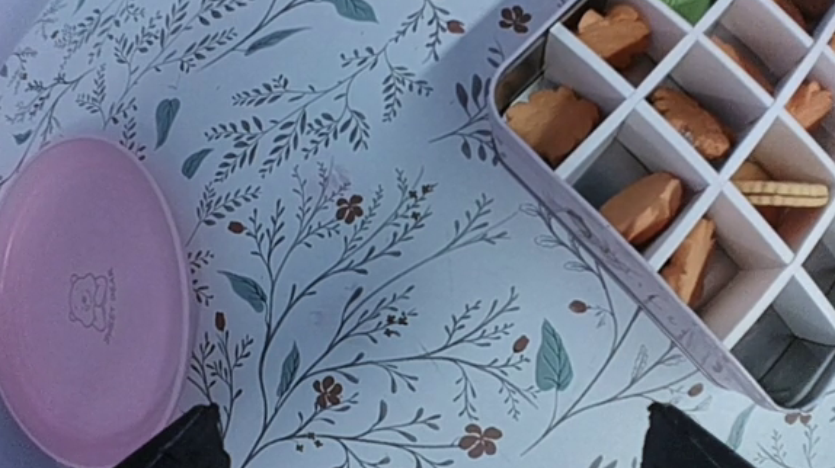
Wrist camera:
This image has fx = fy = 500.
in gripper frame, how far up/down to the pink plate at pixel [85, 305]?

down 8.4 centimeters

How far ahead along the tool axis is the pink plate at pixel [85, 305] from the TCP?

approx. 13.0 centimeters

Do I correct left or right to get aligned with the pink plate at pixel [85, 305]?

left

